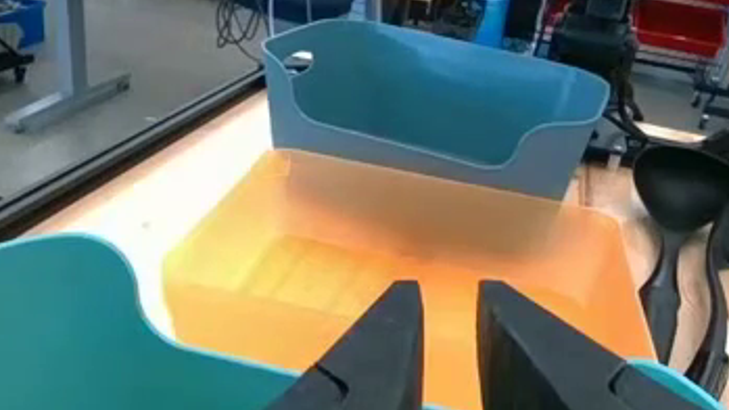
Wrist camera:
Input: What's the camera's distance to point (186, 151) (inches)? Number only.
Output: 24.8
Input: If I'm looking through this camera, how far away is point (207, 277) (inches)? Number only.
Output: 16.2
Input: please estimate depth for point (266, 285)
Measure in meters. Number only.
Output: 0.457
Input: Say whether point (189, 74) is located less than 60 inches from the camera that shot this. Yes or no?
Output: No.
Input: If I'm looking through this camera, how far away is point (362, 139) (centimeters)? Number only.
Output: 50.3
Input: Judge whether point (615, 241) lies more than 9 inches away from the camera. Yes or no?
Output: Yes.
